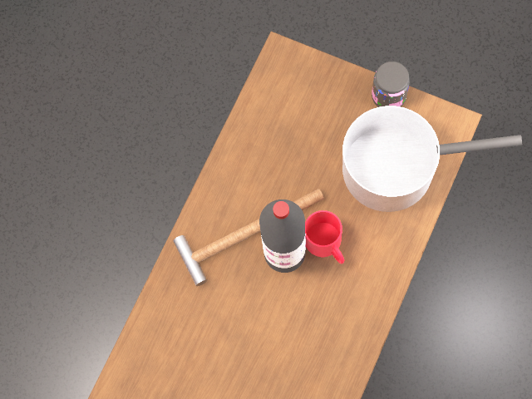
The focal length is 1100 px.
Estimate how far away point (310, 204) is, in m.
2.35
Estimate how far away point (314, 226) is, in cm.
234.7
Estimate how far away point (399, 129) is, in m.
2.40
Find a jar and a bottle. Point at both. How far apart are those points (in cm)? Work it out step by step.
Jar: pixel (391, 85), depth ≈ 232.9 cm
Bottle: pixel (283, 235), depth ≈ 208.7 cm
Offset in the image plane ≈ 38.8 cm
Depth offset = 232.9 - 208.7 = 24.2 cm
Total distance = sqrt(offset in the image plane^2 + depth offset^2) = sqrt(38.8^2 + 24.2^2) = 45.7 cm
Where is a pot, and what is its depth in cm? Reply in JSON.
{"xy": [398, 156], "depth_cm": 238.8}
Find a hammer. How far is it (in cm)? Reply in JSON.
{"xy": [227, 241], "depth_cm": 232.2}
